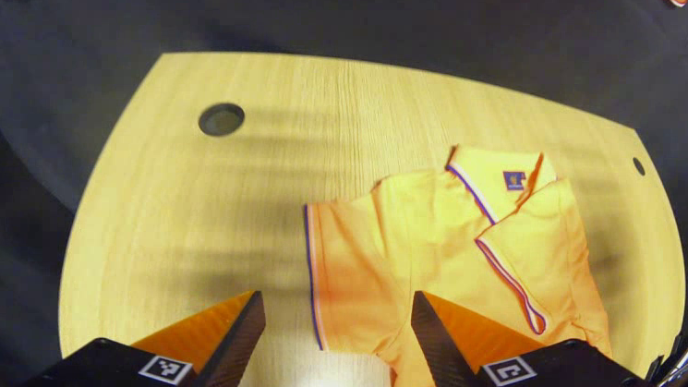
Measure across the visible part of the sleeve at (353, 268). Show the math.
Real span ≈ 9.1 cm
Edge pixels: (309, 272), (409, 264)
Span in the image = √((409 - 309)² + (272 - 264)²) = 100 px
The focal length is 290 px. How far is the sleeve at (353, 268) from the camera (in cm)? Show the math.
Distance from the camera = focal length × real span / span in the image = 290 × 9.1 / 100 = 26.4 cm
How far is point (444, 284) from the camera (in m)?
0.246
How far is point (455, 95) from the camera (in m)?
0.409
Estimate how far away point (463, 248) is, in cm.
26.9
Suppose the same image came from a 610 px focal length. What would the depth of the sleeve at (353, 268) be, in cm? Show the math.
Distance from the camera = focal length × real span / span in the image = 610 × 9.1 / 100 = 55.5 cm
